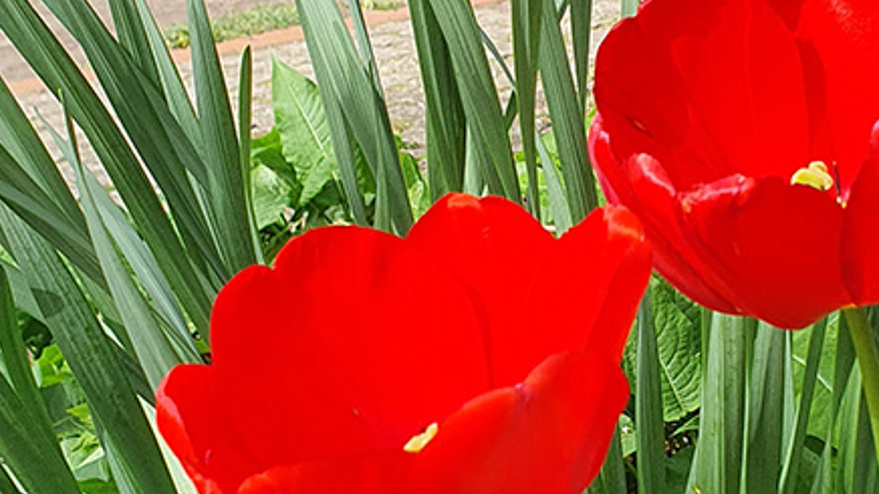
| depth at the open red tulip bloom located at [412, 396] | 0.525 meters |
